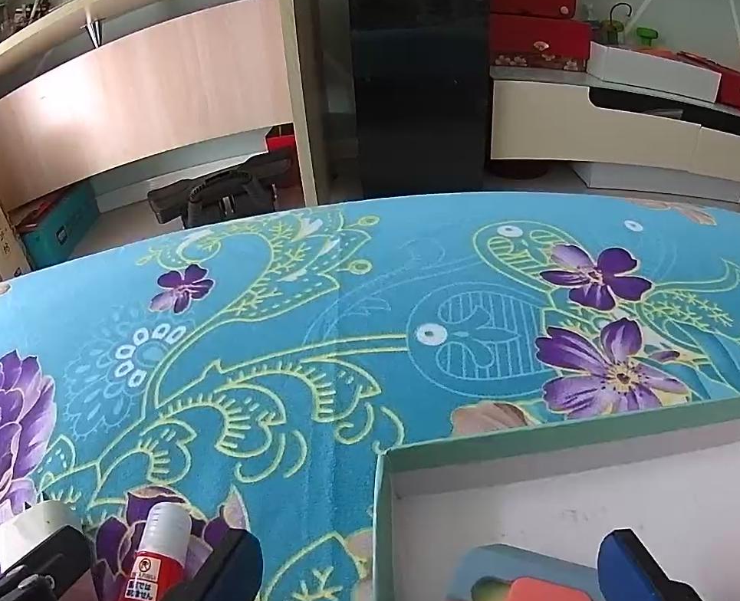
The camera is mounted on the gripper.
please estimate depth for point (440, 60)
Report lengths in inches. Just the number.
40.3
Compute the depth difference, point (569, 270) minus point (676, 522). Report lengths in inches. Just the number.
4.8
From where this photo was taken, how far away is point (615, 337), in inches? Just the number.
8.5
